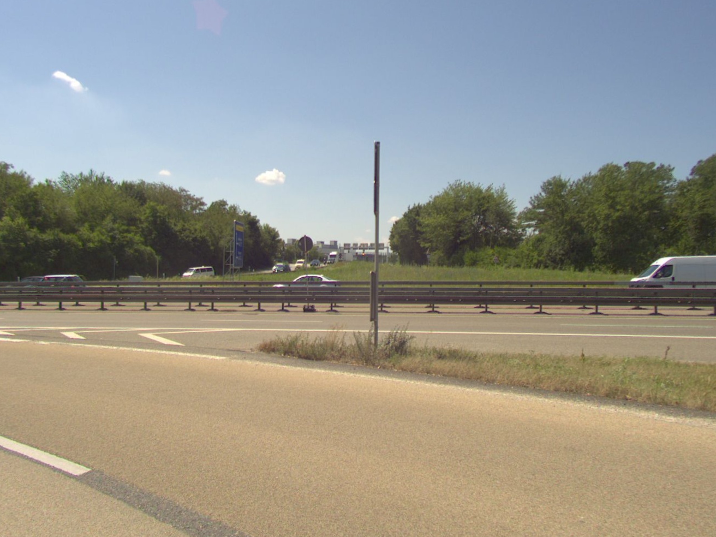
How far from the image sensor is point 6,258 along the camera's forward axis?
211ft

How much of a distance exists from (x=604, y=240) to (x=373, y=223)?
67.2m

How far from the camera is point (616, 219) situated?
64.7 meters

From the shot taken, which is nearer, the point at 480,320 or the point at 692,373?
the point at 692,373

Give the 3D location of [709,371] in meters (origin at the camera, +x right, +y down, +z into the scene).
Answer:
(4.88, 1.40, 8.13)

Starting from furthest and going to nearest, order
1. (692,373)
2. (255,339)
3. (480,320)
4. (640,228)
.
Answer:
(640,228) > (480,320) > (255,339) > (692,373)

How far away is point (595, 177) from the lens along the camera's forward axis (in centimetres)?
7107

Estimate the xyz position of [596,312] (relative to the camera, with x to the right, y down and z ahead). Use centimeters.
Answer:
(870, 157, 2099)

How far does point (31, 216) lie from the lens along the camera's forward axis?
71.1 meters

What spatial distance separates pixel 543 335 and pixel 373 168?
19.7 ft

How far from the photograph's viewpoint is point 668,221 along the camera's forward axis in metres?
68.3

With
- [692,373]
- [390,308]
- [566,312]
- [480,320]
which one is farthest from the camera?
[390,308]

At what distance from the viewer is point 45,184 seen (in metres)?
74.2

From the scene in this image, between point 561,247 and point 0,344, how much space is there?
69.2m

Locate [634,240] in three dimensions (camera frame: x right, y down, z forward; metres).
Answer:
(31.75, -3.20, 66.11)

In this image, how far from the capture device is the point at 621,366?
805 cm

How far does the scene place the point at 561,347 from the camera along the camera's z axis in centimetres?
1041

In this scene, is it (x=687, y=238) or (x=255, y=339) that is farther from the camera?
(x=687, y=238)

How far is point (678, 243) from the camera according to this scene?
205ft

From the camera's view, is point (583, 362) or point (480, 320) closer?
point (583, 362)

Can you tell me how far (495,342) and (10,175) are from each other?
78.0m

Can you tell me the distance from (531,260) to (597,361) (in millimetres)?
69449

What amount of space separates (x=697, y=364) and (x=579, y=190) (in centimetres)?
6982
